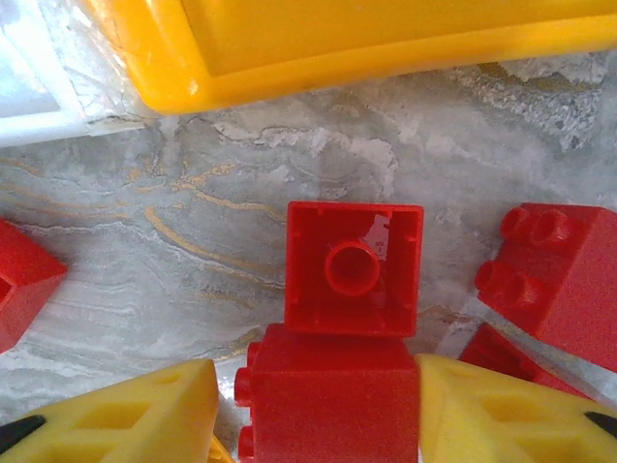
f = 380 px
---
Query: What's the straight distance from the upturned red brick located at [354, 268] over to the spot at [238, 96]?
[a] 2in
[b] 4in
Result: a
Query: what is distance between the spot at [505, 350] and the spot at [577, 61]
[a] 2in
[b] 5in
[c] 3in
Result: c
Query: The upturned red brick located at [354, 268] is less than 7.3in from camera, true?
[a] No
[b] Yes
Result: b
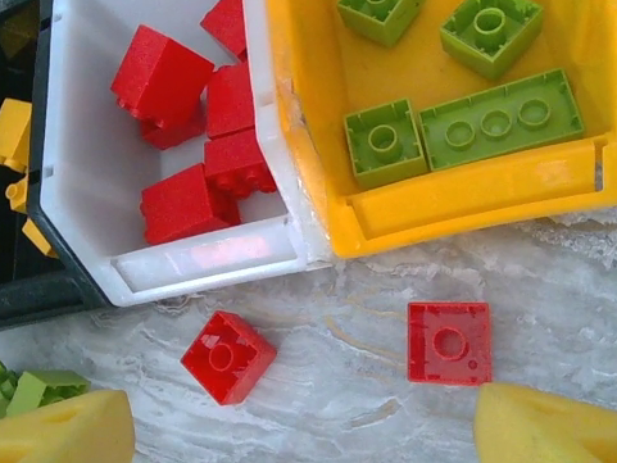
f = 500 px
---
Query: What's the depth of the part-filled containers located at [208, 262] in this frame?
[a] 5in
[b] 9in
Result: b
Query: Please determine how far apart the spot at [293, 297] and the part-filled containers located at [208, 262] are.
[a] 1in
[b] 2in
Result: b
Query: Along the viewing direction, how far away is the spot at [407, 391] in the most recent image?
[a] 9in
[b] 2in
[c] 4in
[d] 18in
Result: a
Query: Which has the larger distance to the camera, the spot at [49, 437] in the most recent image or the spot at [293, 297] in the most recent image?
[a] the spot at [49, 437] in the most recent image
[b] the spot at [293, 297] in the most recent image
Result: b
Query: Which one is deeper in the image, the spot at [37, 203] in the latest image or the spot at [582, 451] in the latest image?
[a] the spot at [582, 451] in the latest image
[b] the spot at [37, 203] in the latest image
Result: b
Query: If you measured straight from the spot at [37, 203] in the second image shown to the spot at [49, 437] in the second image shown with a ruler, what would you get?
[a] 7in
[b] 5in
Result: a
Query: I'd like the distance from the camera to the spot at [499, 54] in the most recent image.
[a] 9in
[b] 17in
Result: a
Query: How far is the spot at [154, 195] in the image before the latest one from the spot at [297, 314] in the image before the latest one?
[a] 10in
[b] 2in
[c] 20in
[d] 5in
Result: b
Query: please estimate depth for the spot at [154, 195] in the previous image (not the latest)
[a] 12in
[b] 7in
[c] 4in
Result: c
